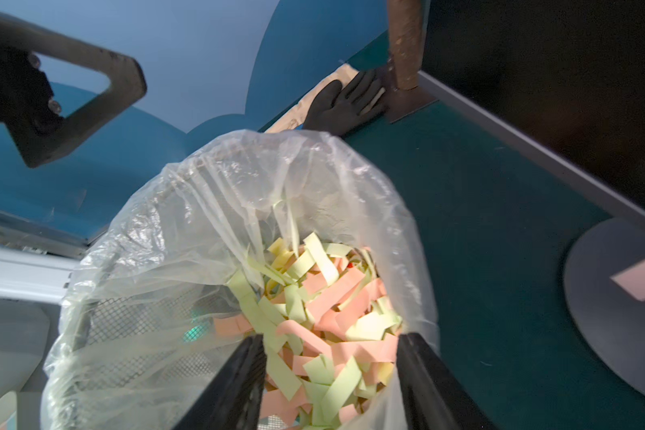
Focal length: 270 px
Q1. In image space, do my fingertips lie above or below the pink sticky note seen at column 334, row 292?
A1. Below.

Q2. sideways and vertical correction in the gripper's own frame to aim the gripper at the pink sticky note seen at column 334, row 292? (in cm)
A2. 0.8 cm right, 14.6 cm down.

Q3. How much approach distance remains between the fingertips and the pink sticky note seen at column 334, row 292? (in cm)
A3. About 17.5 cm.

